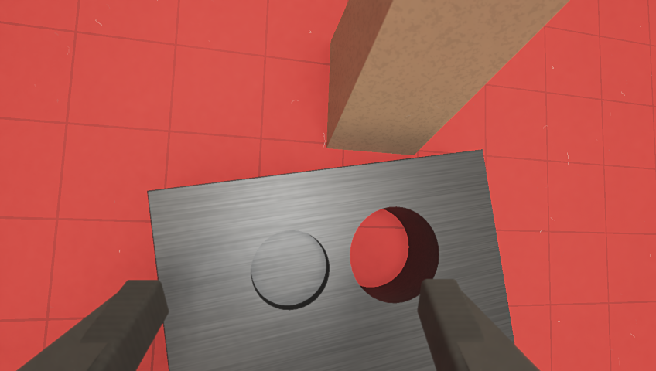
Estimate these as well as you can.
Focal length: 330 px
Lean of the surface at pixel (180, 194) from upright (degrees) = 90
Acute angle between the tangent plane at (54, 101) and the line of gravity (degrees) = 90
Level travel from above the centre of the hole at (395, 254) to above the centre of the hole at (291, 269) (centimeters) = 5
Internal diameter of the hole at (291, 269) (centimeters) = 3
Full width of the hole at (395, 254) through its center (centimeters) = 4
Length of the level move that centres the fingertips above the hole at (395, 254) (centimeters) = 5
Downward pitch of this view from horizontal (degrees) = 77
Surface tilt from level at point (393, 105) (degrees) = 73
